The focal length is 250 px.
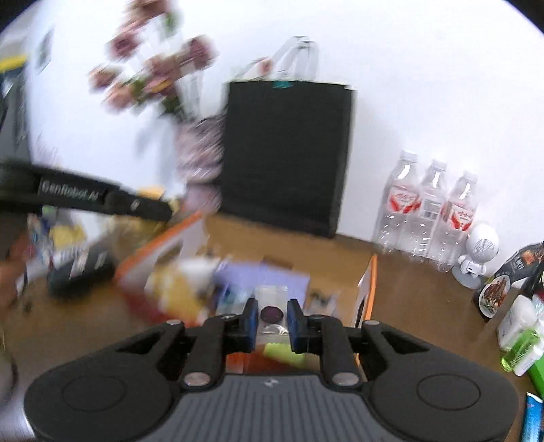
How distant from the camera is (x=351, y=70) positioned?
40.4cm

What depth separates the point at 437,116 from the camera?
1.203 feet

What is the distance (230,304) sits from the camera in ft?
1.150

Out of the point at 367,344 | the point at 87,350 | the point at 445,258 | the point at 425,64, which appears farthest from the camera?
the point at 445,258

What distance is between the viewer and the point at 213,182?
0.598m

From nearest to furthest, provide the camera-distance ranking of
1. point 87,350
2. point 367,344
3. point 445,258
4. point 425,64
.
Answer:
point 367,344
point 87,350
point 425,64
point 445,258

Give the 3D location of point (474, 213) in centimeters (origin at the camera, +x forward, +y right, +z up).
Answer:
(38.4, 40.4, 6.4)

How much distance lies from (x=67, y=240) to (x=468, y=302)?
66.83 inches

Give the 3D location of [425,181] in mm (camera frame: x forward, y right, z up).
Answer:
(431, 309, 130)

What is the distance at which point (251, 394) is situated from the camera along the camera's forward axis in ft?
0.167

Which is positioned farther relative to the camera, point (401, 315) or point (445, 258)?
point (445, 258)

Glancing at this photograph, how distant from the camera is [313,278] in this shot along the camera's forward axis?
0.433 metres

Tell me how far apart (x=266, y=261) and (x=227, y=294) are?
127 mm

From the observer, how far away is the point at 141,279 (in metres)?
0.358

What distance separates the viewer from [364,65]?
0.386m

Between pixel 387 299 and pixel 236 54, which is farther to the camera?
pixel 236 54

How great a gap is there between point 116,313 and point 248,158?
0.374 m

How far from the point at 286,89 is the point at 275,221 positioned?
266 millimetres

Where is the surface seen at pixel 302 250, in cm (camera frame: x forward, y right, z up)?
(43.2, 5.1, -0.9)

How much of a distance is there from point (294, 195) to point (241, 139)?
0.154 meters

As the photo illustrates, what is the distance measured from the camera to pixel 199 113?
597mm

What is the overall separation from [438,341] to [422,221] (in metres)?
0.249

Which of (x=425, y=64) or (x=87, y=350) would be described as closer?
(x=87, y=350)
